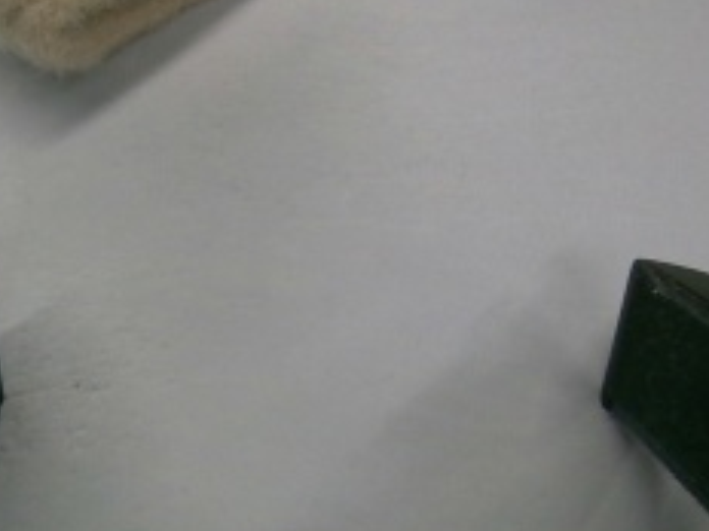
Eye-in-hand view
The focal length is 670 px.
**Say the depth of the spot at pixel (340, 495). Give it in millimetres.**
93 millimetres

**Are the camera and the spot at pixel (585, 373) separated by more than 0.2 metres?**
No

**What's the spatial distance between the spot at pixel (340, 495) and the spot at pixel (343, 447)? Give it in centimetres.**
0.7 centimetres

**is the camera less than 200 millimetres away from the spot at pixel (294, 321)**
Yes

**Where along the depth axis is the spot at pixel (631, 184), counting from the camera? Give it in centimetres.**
12.9 centimetres

